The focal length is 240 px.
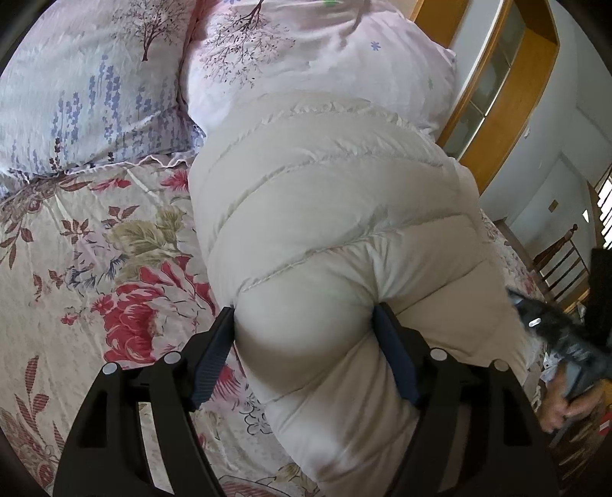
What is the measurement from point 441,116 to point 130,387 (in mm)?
590

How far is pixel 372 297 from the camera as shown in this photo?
0.100 meters

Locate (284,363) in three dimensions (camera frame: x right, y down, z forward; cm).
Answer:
(-0.8, 4.8, 8.9)

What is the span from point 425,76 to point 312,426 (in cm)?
47.6

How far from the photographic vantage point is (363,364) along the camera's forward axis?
86mm

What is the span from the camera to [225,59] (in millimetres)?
199

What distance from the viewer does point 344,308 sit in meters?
0.093

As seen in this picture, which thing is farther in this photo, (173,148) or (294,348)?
(173,148)

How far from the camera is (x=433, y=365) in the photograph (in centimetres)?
6.5

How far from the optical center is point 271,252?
0.102 m

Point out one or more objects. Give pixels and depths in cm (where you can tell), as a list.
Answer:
- puffy cream jacket (337,229)
- flowered bedspread (77,268)
- pink pillow (306,57): 22.7 cm
- lavender pillow (84,96)

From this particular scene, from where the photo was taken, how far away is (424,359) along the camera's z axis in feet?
0.228

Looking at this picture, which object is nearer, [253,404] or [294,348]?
[294,348]

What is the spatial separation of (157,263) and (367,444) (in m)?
0.182

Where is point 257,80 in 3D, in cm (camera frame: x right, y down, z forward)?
(-5.6, -19.8, 22.2)

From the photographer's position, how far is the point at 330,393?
7.9 cm

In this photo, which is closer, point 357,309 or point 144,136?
point 357,309

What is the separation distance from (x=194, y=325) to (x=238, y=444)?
84 millimetres
